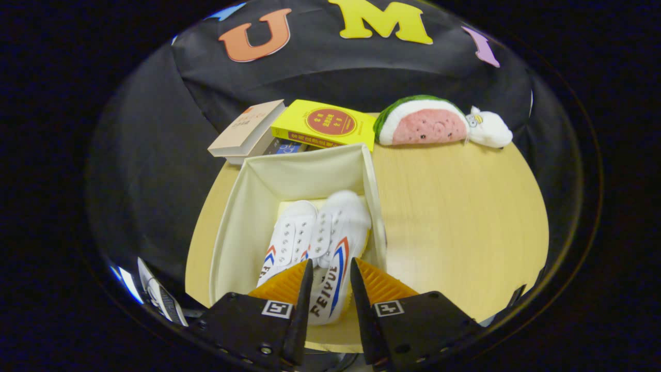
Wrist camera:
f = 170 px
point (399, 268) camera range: 15 centimetres
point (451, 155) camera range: 24 centimetres
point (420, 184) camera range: 21 centimetres
